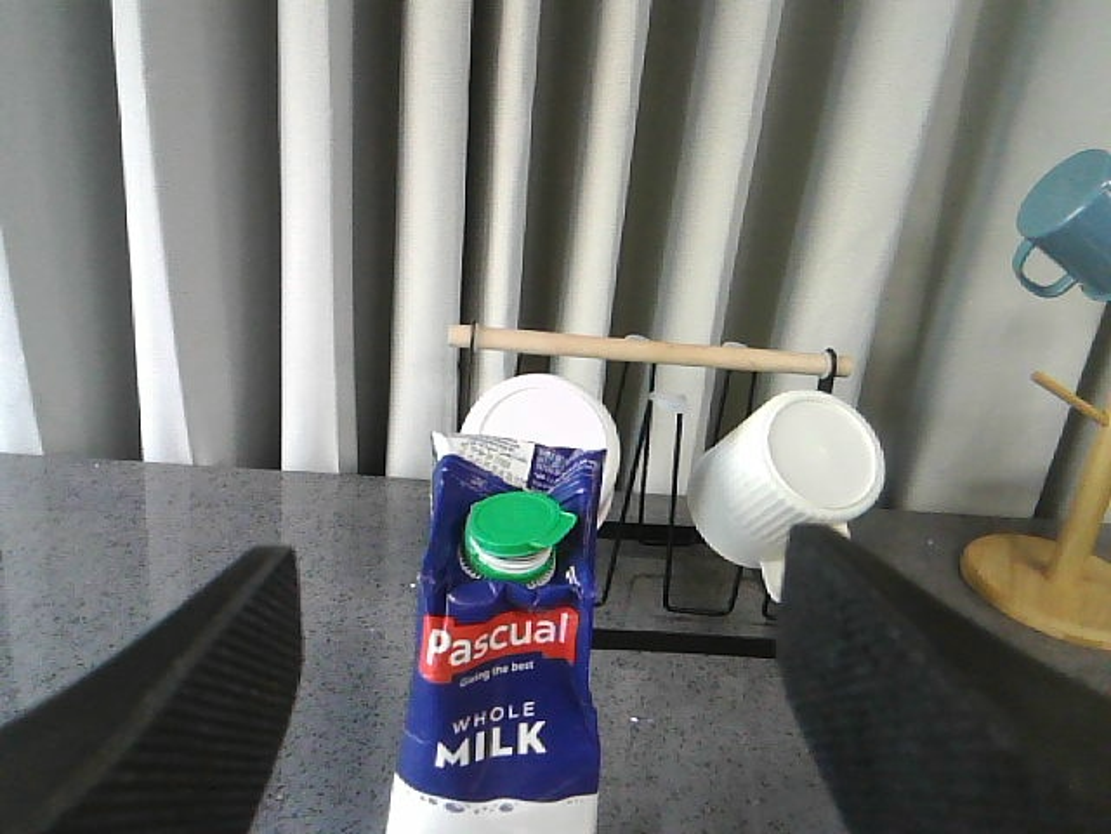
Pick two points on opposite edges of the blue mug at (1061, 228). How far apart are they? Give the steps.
True size ≈ 8.3 cm
Edges: (1061, 162), (1061, 292)
Size in pixels = 292 - 162 = 130 px
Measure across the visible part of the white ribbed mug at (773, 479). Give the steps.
True size ≈ 11.7 cm
Edges: (694, 523), (871, 426)
Size in pixels = √((871 - 694)² + (523 - 426)²) = 202 px
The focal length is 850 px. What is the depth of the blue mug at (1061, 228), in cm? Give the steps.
Distance = focal length × true size / size in pixels = 850 × 8.3 / 130 = 54.3 cm
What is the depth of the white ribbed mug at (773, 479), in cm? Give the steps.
Distance = focal length × true size / size in pixels = 850 × 11.7 / 202 = 49.2 cm
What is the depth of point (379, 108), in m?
0.62
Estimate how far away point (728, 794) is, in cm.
42.3
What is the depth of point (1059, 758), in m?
0.07
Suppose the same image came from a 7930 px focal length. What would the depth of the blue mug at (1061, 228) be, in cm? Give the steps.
Distance = focal length × true size / size in pixels = 7930 × 8.3 / 130 = 506.3 cm
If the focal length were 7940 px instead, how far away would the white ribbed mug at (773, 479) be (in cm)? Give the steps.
Distance = focal length × true size / size in pixels = 7940 × 11.7 / 202 = 459.9 cm
